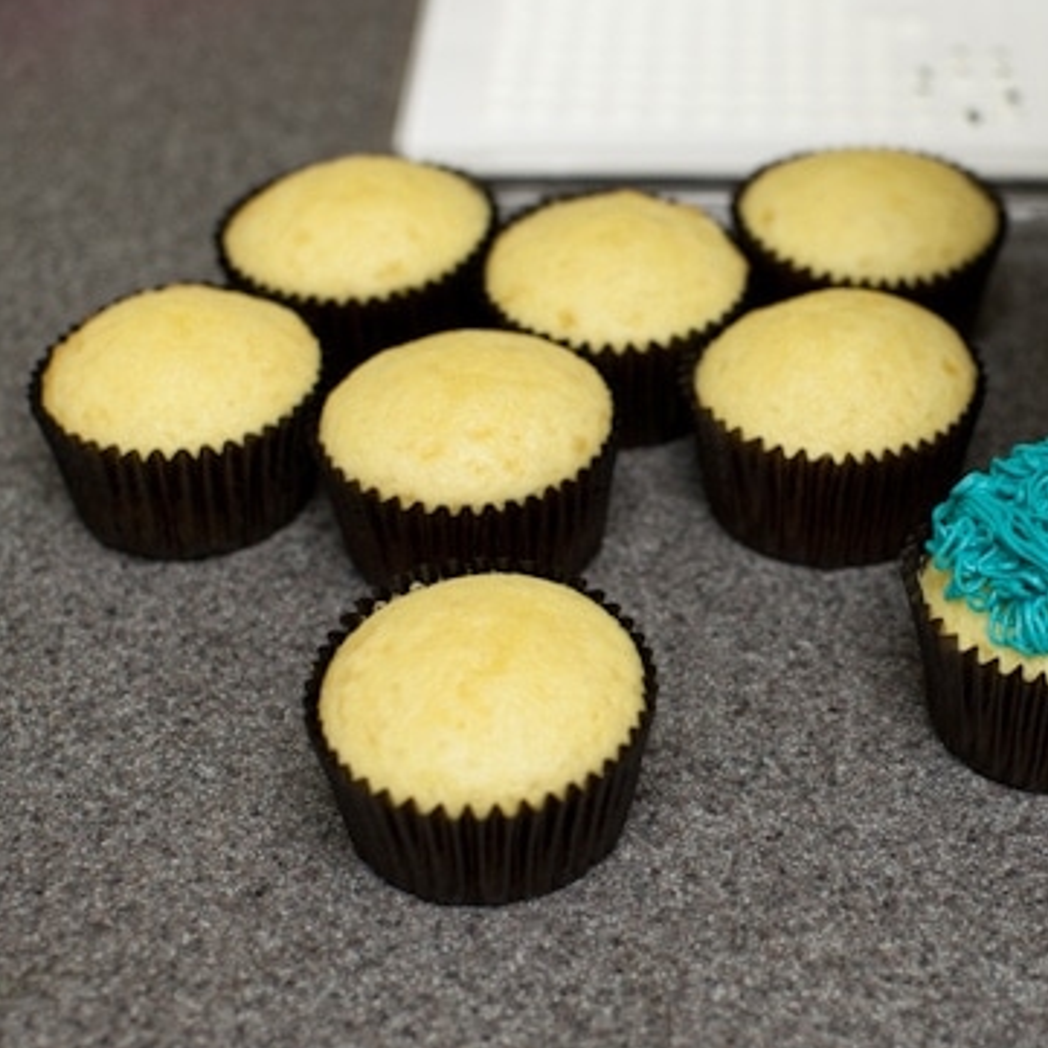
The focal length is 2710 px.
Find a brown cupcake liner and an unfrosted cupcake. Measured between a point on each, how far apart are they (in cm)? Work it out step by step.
Brown cupcake liner: at (492, 834), depth ≈ 53.5 cm
Unfrosted cupcake: at (483, 733), depth ≈ 54.1 cm
Difference in the image plane ≈ 2.0 cm
Depth difference = 54.1 − 53.5 = 0.6 cm
Distance = √(difference in the image plane² + depth difference²) = √(2.0² + 0.6²) = 2.1 cm
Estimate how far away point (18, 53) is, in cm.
81.7
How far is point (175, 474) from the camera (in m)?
0.613
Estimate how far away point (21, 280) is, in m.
0.713
